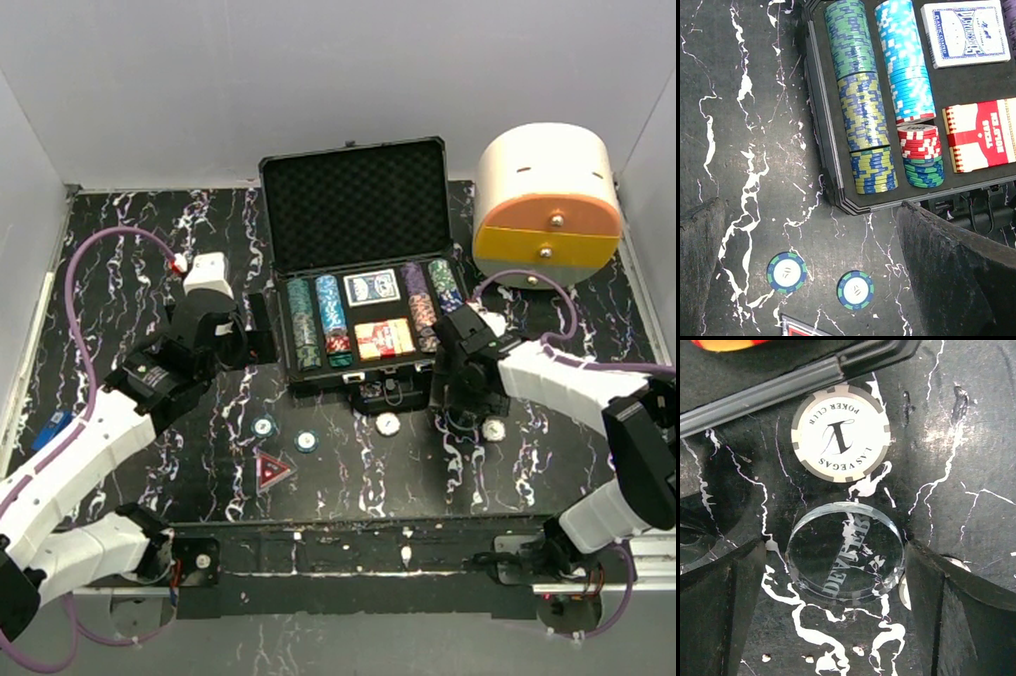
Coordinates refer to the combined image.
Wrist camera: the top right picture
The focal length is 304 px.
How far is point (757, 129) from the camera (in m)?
0.308
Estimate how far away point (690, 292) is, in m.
0.108
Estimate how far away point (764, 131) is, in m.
0.310
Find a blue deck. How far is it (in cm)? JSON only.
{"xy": [966, 33], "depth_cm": 30.5}
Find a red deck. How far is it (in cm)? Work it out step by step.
Position in the image: (986, 133)
Opposite edges: (981, 102), (994, 166)
Span in pixels = sqrt((994 - 981)**2 + (166 - 102)**2) = 65 px
True span ~ 6.5 cm
Depth = focal length * true span / span in pixels = 304 * 6.5 / 65 = 30.4 cm
